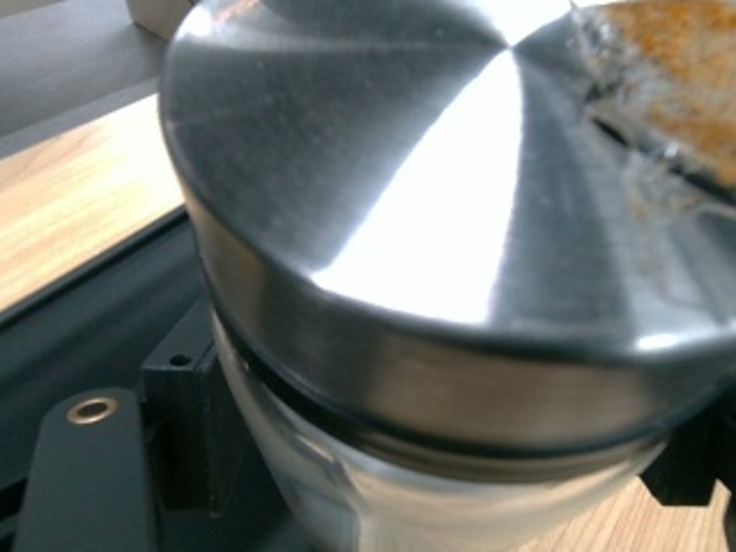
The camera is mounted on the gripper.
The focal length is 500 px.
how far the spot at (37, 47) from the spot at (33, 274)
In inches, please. 78.6 inches
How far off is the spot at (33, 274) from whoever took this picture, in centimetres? 31.0 centimetres
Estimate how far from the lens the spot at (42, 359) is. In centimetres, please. 27.2 centimetres
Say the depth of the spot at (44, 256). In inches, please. 12.6 inches
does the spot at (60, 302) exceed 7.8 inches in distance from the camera yes
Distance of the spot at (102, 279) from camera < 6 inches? no
